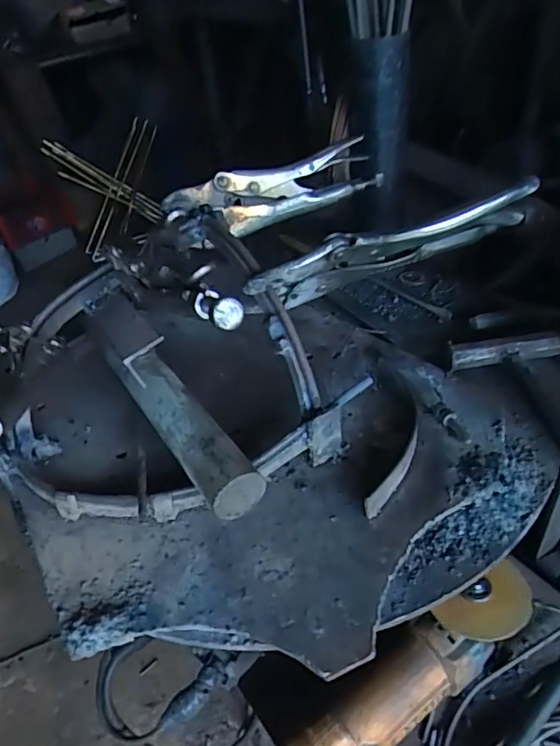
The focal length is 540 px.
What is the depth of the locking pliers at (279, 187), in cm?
42.5
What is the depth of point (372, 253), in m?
0.338
